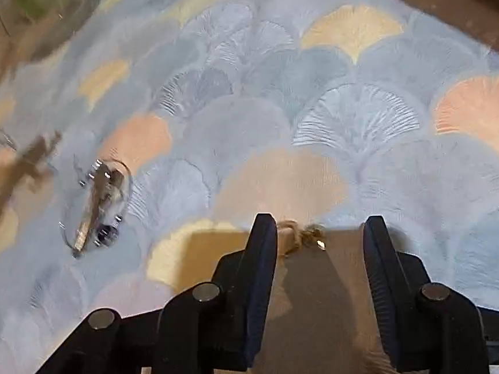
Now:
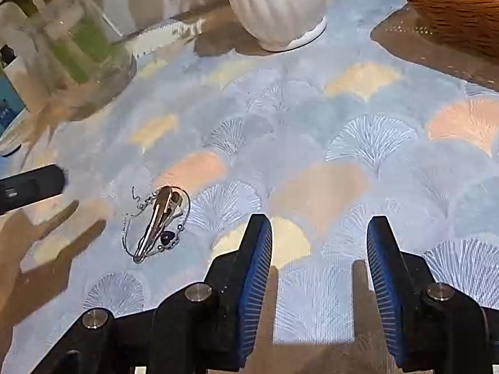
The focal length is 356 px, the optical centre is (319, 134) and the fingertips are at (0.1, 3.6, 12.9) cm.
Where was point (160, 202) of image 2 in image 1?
[96, 183]
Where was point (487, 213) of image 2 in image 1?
[498, 260]
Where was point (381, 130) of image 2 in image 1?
[370, 108]
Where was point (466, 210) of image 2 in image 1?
[472, 252]
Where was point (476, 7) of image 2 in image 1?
out of view
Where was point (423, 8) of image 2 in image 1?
out of view
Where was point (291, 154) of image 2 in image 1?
[250, 130]
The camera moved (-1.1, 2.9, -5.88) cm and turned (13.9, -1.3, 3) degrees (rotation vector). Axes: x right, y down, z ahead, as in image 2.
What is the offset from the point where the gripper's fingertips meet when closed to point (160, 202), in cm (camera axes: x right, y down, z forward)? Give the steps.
In image 1: (96, 183)
Lens distortion: significant, but it mostly cancels in the depth
Without the rotation = (96, 183) rotated by (-13.9, 1.3, -3) degrees = (97, 287)
Parallax in y = 287 − 202 = 85 px
Pixels from centre = 287 − 134 = 153 px
Depth = (focal length × move down − pixels from centre × move ahead) / parallax = (356 × 2.9 − 153 × (-5.88)) / 85 = (1032.4 − (-899.64)) / 85 = 1932.04 / 85 = 22.7 cm
Right of the camera ≈ -11.1 cm
Down from the camera ≈ 4.7 cm
Offset = (right, down, depth) − fingertips = (-11.1, 4.7, 22.7) − (0.1, 3.6, 12.9) = (-11.2, 1.1, 9.8) cm
Between the fingers? no
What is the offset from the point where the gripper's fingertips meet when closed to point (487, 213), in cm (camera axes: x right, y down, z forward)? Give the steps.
In image 1: (498, 260)
Lens distortion: significant, but it mostly cancels in the depth
Without the rotation = (498, 260) rotated by (-13.9, 1.3, -3) degrees = (541, 359)
Parallax in y = 359 − 213 = 146 px
Pixels from centre = 359 − 134 = 225 px
Depth = (focal length × move down − pixels from centre × move ahead) / parallax = (356 × 2.9 − 225 × (-5.88)) / 146 = (1032.4 − (-1323)) / 146 = 2355.4 / 146 = 16.1 cm
Right of the camera ≈ 8.4 cm
Down from the camera ≈ 4.0 cm
Offset = (right, down, depth) − fingertips = (8.4, 4.0, 16.1) − (0.1, 3.6, 12.9) = (8.3, 0.4, 3.2) cm
Between the fingers? no
